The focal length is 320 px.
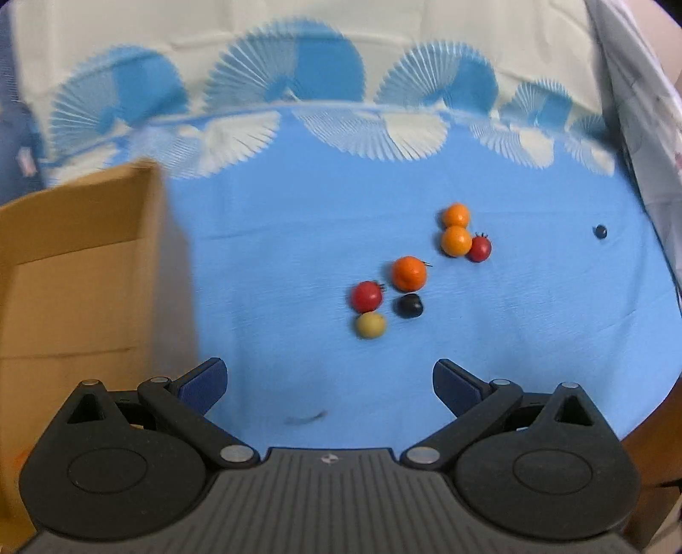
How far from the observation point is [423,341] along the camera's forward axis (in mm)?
309

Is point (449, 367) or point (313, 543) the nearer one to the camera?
point (313, 543)

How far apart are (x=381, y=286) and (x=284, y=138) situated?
0.911 feet

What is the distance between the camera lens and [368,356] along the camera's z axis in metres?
0.298

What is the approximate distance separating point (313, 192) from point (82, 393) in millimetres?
358

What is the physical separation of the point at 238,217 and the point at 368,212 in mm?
159

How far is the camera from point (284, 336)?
11.85 inches

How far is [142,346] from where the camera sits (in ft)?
0.522

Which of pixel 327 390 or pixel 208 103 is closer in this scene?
pixel 327 390

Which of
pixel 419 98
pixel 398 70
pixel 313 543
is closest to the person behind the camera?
pixel 313 543

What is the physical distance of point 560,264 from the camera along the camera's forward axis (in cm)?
37.9

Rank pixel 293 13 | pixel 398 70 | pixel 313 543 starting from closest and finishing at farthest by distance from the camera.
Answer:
pixel 313 543, pixel 293 13, pixel 398 70

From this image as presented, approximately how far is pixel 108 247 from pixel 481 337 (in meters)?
0.429

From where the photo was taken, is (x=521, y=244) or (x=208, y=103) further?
(x=208, y=103)

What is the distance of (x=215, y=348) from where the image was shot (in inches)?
11.37

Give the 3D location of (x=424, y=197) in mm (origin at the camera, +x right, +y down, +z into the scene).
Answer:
(126, -119, 407)

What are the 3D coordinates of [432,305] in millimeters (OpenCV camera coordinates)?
(108, 22, 331)

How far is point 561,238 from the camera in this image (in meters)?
0.404

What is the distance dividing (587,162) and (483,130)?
325mm

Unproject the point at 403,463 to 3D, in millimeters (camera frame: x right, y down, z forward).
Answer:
(15, 38, 58)

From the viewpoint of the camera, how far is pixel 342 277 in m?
0.338

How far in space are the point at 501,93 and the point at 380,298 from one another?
21.60 inches

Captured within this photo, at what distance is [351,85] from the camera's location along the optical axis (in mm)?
465
